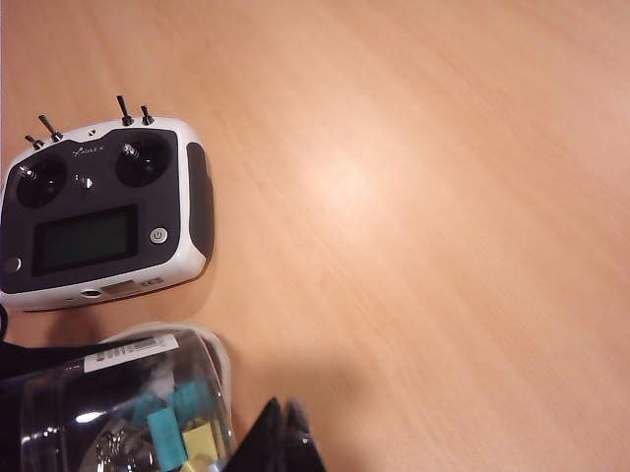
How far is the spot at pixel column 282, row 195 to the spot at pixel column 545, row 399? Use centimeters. About 24.8 cm.
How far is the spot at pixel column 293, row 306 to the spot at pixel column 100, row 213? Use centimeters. About 16.5 cm.
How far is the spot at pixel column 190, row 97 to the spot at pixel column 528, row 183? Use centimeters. About 33.8 cm.
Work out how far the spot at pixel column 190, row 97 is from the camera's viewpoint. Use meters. About 0.471 m.
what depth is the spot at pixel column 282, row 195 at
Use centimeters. About 39.0 cm.
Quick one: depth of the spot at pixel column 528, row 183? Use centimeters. About 35.5 cm.
